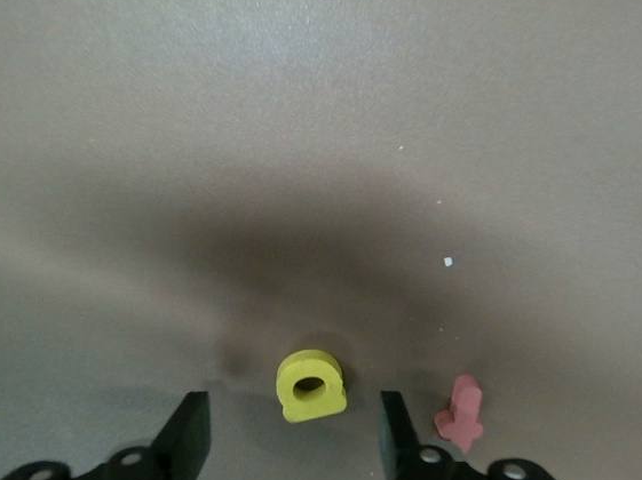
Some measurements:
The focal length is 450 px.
How far away does the spot at pixel (517, 338) sit from the point where this was shot? A rough figure will do. The distance from the camera to the spot at pixel (517, 338) is 0.17 metres.
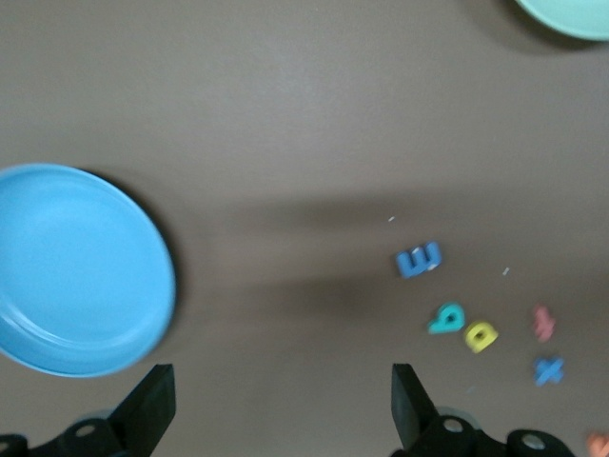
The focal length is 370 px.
How far away does the spot at pixel (593, 367) sit from the point where this was shot? A rough figure will do. The distance from the camera to the spot at pixel (593, 367) is 0.37 metres.
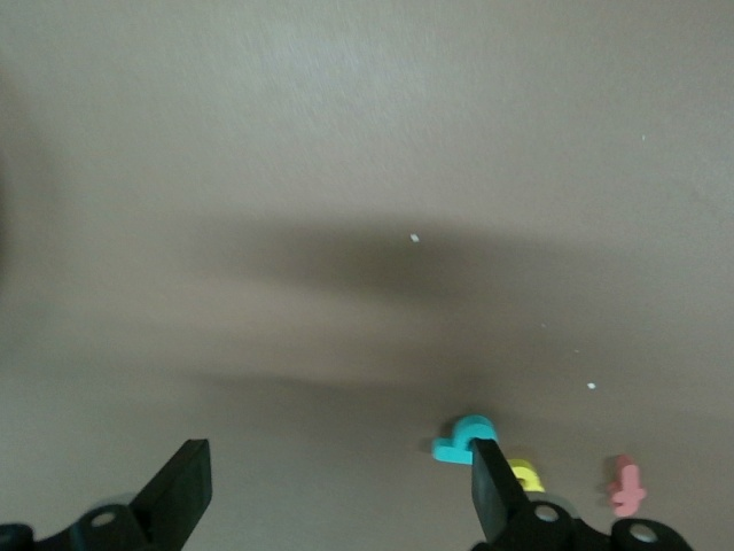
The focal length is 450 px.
How far away does the spot at pixel (271, 437) sit from the point where this was shot? A rough figure will do. The distance from the camera to the spot at pixel (271, 437) is 0.24 metres.
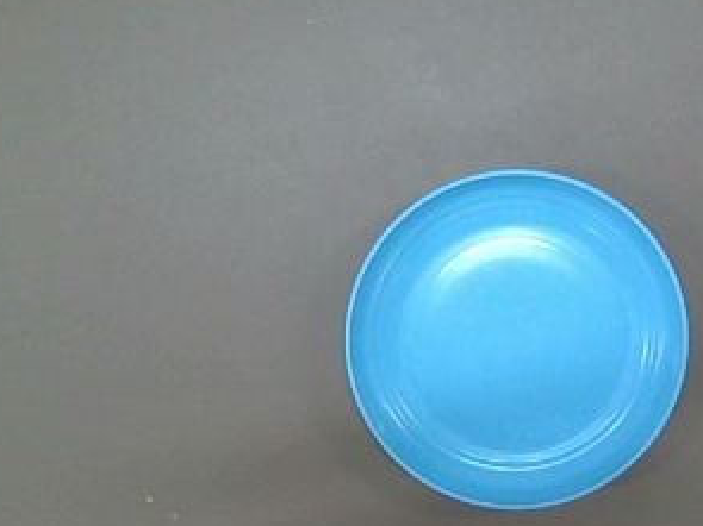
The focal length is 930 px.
How far away does the spot at pixel (22, 243) sit from the point where this was shot? A rough figure will do. The distance from the camera to the spot at pixel (22, 243) is 0.58 metres.
